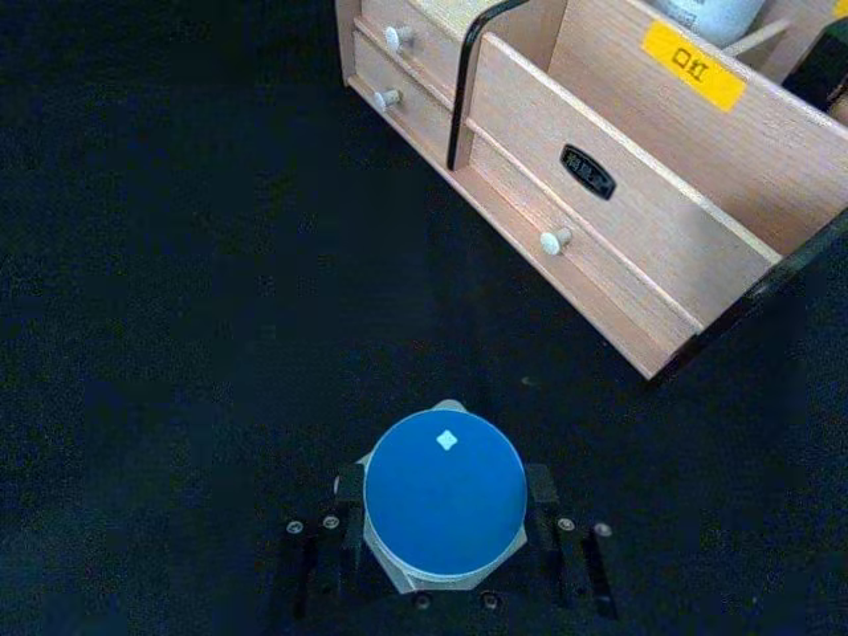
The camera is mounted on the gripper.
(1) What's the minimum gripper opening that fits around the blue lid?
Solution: Around 5 cm, I'd say.
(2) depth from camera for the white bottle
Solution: It's roughly 22 cm from the lens.
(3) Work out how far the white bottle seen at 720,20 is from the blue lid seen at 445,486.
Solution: Somewhere around 23 cm.
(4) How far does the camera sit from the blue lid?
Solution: It's about 15 cm away.
